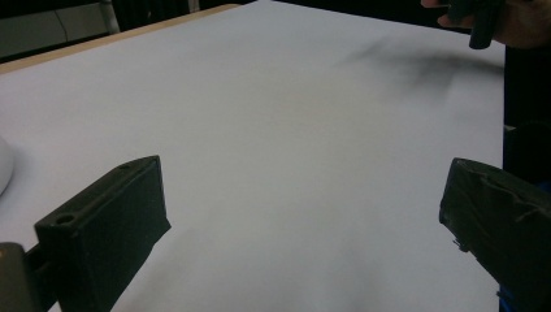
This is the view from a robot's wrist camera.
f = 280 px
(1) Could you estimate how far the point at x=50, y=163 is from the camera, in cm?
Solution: 21.4cm.
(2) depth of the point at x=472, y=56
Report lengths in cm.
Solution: 42.4cm.
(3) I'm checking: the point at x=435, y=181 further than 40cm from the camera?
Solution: No.
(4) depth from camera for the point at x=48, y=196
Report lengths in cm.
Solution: 19.0cm.
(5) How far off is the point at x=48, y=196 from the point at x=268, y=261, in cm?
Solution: 15.6cm.
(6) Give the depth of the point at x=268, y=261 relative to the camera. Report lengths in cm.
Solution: 16.0cm.
